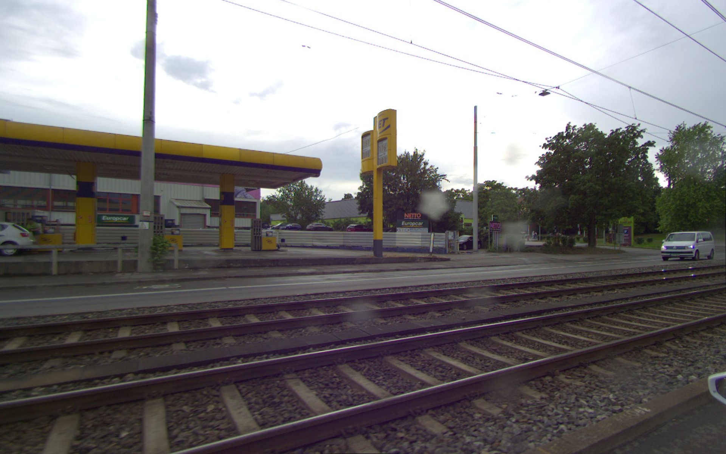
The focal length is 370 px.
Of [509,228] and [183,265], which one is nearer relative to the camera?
[183,265]

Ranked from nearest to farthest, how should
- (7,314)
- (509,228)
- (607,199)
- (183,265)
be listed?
(7,314) → (183,265) → (607,199) → (509,228)

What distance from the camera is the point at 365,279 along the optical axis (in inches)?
556

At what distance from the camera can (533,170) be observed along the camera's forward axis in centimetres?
4431

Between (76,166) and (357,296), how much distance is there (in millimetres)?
18044

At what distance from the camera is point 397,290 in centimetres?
1007

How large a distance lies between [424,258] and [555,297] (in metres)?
13.6

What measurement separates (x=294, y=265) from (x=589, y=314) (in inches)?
536

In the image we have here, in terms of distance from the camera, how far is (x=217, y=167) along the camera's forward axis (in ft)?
68.5

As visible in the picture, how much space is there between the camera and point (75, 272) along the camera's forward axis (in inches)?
554

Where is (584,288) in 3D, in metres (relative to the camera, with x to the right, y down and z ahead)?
(6.23, 1.61, 10.64)

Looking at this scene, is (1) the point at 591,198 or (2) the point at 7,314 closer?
(2) the point at 7,314

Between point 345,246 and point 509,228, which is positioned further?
point 509,228

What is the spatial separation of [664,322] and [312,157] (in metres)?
18.0

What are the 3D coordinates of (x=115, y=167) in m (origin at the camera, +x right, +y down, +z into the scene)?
(-13.43, -3.20, 19.95)

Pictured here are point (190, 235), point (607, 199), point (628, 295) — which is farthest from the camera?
point (607, 199)

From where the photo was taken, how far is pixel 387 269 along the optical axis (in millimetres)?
18296

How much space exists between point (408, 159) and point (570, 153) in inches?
840

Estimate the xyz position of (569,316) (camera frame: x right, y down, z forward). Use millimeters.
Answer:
(3936, 1611, 7192)

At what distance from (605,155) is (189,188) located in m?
42.0

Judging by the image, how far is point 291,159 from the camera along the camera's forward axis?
20878 millimetres

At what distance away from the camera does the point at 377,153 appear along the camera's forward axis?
69.9ft

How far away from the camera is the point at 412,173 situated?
50.0m
